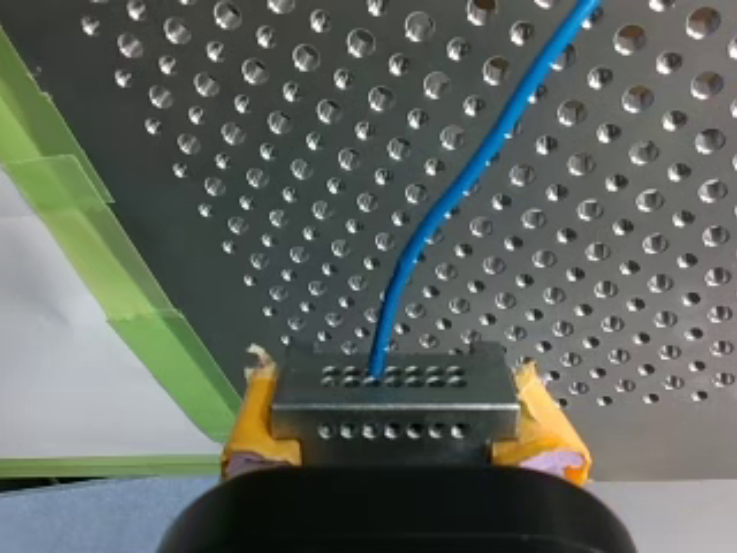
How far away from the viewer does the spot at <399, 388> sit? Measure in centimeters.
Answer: Roughly 11.5cm.
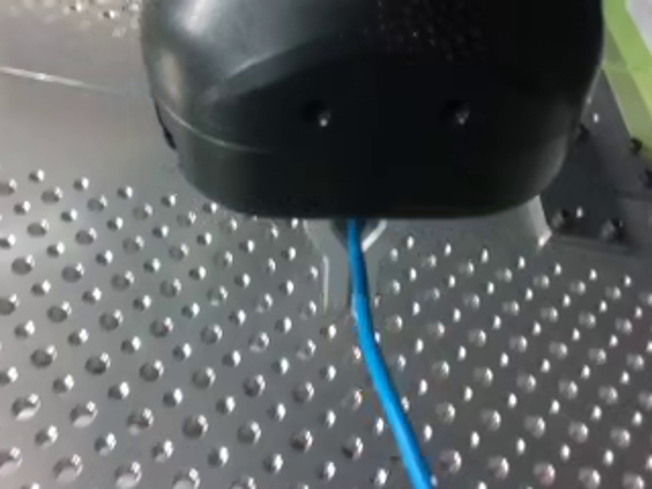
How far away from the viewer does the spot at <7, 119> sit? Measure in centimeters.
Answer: Roughly 30.3cm.
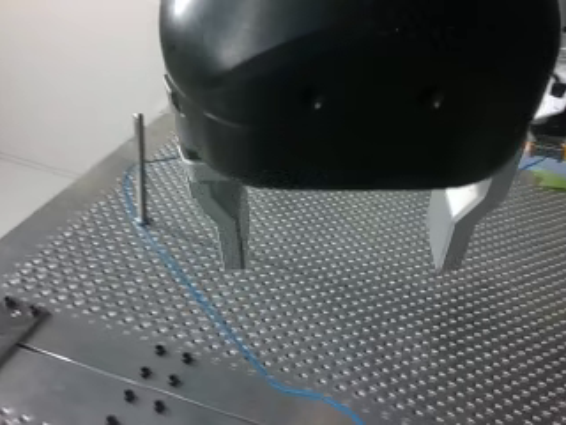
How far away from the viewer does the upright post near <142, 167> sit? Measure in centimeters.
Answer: Roughly 68.7cm.
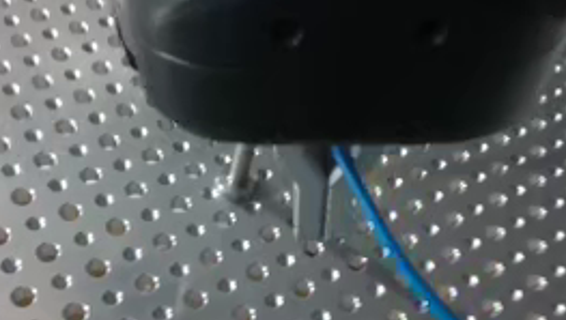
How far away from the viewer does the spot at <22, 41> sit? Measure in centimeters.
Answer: Roughly 31.9cm.
